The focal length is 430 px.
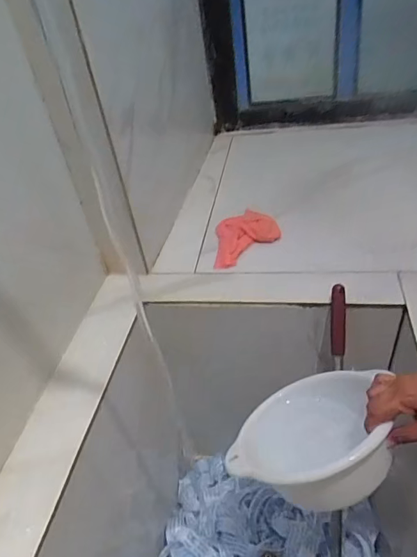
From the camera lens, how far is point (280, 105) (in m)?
1.123

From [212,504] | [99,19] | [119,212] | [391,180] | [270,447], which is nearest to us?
[270,447]

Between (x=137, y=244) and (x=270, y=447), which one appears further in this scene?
(x=137, y=244)

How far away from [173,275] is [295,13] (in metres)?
0.718

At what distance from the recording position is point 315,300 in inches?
25.60

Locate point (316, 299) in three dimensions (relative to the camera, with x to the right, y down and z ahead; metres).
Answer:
(0.163, 0.032, 0.650)

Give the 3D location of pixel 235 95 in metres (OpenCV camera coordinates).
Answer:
(0.086, -0.583, 1.378)

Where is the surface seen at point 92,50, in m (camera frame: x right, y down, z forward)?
(-0.303, -0.594, 1.131)

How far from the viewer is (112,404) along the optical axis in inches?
24.91

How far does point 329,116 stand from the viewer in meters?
1.105

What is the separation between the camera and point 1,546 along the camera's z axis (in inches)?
17.12

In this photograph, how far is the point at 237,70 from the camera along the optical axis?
1.304 metres

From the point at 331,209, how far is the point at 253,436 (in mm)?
515

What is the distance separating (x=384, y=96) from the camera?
3.467 feet

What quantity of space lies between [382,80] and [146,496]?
1054 millimetres

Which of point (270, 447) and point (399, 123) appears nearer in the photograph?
point (270, 447)

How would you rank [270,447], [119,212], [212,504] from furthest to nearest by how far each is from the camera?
[212,504] > [119,212] > [270,447]

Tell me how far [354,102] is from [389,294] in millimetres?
644

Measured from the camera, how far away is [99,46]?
44.03 inches

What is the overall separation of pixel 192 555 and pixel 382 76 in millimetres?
1091

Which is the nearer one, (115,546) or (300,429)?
(300,429)

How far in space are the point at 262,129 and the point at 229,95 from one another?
0.309 meters

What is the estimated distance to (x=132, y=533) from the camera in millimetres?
765
